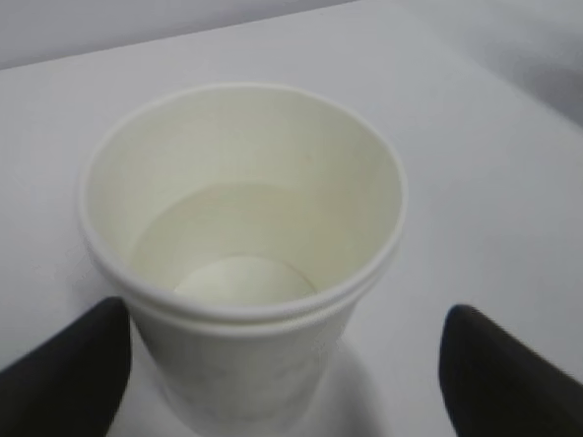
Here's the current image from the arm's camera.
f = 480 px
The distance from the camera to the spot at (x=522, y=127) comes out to eleven inches.
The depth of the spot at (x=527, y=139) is eleven inches.
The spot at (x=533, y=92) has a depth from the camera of twelve inches.
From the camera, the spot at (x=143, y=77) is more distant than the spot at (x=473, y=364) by eight inches.
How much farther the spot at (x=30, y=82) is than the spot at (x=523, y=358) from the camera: eight inches.
